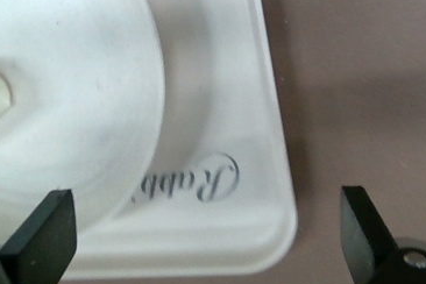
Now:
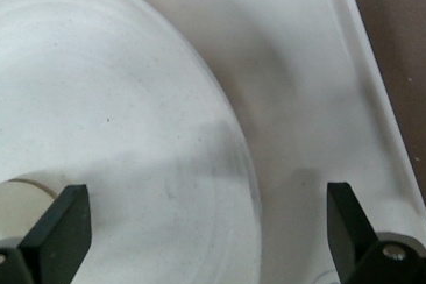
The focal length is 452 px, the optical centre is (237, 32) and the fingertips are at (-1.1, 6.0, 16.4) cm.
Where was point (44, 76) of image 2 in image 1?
out of view
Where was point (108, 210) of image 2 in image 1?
[48, 93]
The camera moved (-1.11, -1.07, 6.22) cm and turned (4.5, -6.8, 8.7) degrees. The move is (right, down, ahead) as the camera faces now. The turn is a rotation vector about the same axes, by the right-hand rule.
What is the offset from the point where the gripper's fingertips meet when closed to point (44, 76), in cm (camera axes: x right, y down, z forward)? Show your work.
In image 1: out of view, so can't triangulate
Depth by eye ≈ 20.9 cm
Right of the camera = (x - centre x) · depth / focal length = (44 - 237) · 20.9 / 452 = -8.9 cm
Down from the camera = (y - centre y) · depth / focal length = (76 - 32) · 20.9 / 452 = 2.0 cm
From the fingertips = (right, down, depth) - fingertips = (-8.9, 2.0, 20.9) - (-1.1, 6.0, 16.4) = (-7.8, -4.0, 4.5) cm
Between the fingers? no
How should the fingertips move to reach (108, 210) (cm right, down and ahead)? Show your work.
In image 1: (48, 93)
Lens distortion: small
With the camera's turn undone = (48, 93) rotated by (-4.5, 6.8, -8.7) degrees = (119, 150)
Parallax in y = 150 - 210 = -60 px
Pixels from centre = 150 - 32 = 118 px
Depth = (focal length · move down - pixels from centre · move ahead) / parallax = (452 · (-1.07) - 118 · 6.22) / (-60) = (-483.64 - 733.96) / (-60) = -1217.6 / (-60) = 20.3 cm
Right of the camera = (x - centre x) · depth / focal length = (108 - 237) · 20.3 / 452 = -5.8 cm
Down from the camera = (y - centre y) · depth / focal length = (210 - 32) · 20.3 / 452 = 8.0 cm
From the fingertips = (right, down, depth) - fingertips = (-5.8, 8.0, 20.3) - (-1.1, 6.0, 16.4) = (-4.7, 2.0, 3.9) cm
Between the fingers? no
